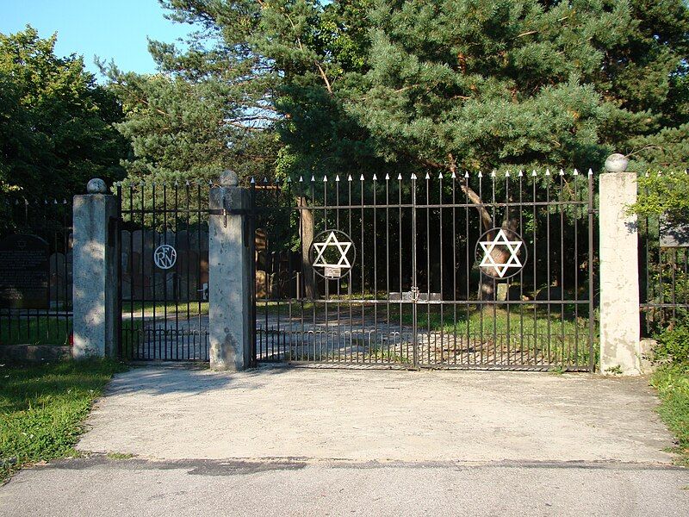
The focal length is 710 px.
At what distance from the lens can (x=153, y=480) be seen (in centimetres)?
564

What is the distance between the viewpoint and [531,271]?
28.4 metres

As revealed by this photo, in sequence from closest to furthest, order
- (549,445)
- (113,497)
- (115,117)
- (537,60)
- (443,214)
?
(113,497)
(549,445)
(537,60)
(443,214)
(115,117)

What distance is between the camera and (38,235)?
11.1m

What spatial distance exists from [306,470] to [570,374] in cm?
514

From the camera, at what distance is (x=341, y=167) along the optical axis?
55.7ft

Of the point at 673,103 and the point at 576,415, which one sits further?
the point at 673,103

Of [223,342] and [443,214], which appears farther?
[443,214]

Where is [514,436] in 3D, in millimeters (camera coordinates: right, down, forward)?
(1629, 1704, 6789)

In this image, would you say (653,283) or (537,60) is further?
(537,60)

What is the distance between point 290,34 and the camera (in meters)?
19.8

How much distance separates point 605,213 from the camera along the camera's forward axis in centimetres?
938

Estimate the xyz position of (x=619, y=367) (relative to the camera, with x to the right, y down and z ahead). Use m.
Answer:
(3.62, 1.44, 9.34)

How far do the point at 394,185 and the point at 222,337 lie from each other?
855 cm

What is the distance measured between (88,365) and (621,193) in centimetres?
773

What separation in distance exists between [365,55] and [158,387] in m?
13.9

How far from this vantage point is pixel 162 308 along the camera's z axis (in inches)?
839

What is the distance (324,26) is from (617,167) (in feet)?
45.2

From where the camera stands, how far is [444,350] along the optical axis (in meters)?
12.2

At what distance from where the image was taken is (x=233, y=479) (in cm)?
562

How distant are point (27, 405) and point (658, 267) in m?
8.22

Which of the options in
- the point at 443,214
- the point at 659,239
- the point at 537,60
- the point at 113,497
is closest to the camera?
the point at 113,497

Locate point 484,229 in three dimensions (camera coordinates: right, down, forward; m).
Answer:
(3.89, -0.80, 19.72)
